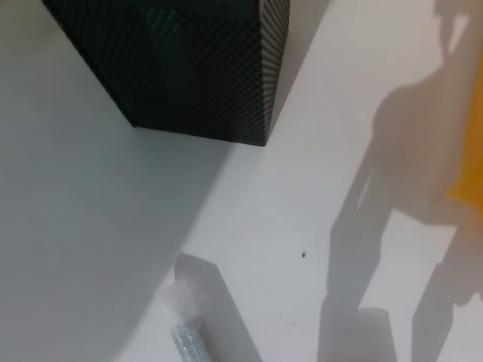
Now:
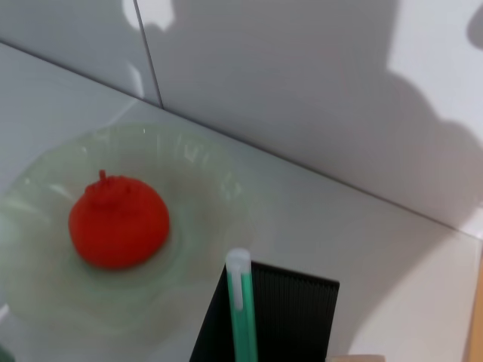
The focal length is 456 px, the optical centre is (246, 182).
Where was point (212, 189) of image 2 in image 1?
out of view
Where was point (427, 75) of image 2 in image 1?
out of view
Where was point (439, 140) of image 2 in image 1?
out of view
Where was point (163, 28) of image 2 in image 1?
out of view
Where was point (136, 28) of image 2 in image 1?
out of view
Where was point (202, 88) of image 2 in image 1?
out of view
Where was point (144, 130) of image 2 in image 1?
out of view
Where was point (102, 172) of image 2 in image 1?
out of view
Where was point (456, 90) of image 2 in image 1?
out of view
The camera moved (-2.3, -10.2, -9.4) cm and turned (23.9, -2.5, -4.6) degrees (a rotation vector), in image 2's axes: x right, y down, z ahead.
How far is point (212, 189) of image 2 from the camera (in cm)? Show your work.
Match in image 1: out of view, so can't triangulate
Estimated depth: about 46.2 cm
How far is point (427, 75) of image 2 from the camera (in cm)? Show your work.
Match in image 1: out of view, so can't triangulate
Estimated depth: about 33.7 cm
